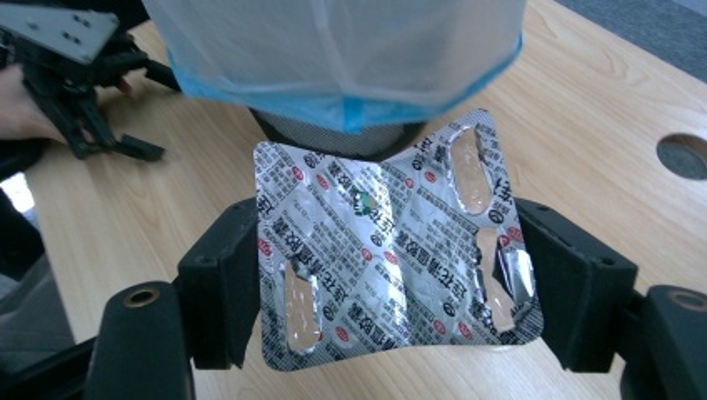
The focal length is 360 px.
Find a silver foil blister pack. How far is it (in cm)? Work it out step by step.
Location: (394, 260)
Edges: (259, 254), (519, 225)
Apparent span = √((519 − 259)² + (254 − 225)²) = 262 px
Physical span ≈ 5.9 cm
Distance from the camera = focal length × physical span ÷ apparent span = 360 × 5.9 ÷ 262 = 8.1 cm
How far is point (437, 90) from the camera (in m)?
0.213
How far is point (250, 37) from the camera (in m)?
0.188
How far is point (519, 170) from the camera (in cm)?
32.7
